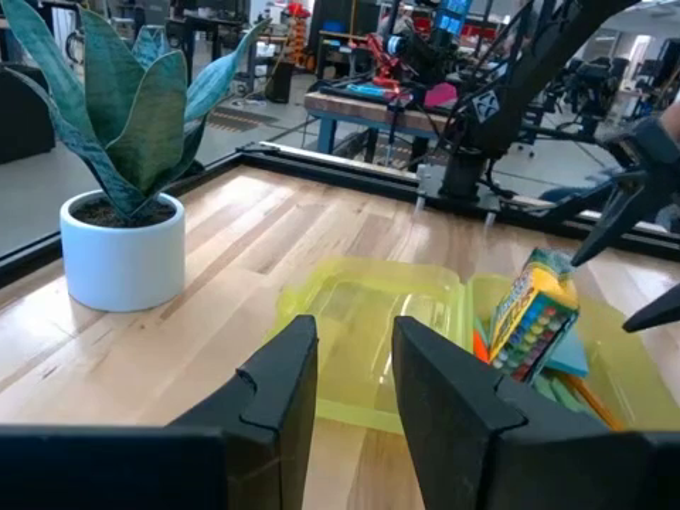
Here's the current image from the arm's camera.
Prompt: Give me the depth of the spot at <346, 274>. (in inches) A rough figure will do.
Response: 18 in

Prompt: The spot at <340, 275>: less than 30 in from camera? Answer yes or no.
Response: yes

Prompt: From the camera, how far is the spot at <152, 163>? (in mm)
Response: 331 mm

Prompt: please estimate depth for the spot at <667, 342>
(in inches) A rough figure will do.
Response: 18 in

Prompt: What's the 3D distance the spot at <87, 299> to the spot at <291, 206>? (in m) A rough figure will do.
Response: 0.31 m

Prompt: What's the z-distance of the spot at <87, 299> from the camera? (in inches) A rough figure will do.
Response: 14 in

